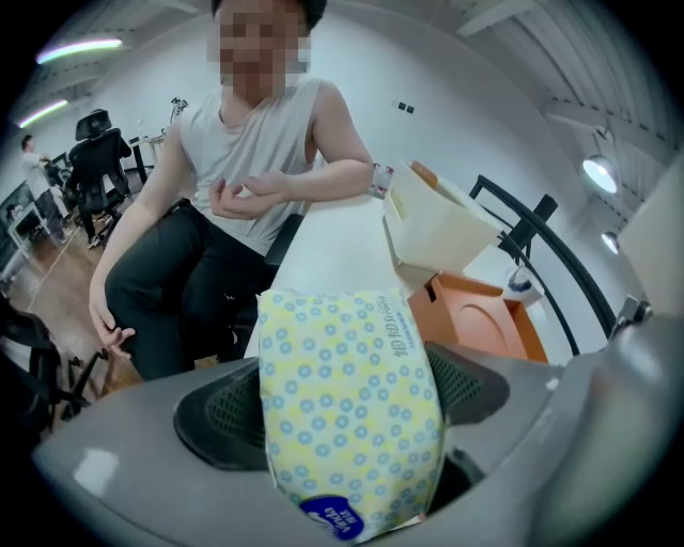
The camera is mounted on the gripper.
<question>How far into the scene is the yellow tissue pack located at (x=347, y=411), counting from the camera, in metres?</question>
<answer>approximately 0.053 metres</answer>
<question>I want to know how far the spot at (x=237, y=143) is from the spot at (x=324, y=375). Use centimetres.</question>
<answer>approximately 43.4 centimetres</answer>
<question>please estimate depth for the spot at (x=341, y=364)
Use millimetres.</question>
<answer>approximately 62 millimetres</answer>
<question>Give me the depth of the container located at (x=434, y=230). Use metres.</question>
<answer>approximately 0.188 metres</answer>
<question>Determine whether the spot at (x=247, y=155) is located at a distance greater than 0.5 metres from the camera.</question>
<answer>no</answer>
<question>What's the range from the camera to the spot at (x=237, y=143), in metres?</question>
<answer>approximately 0.256 metres</answer>
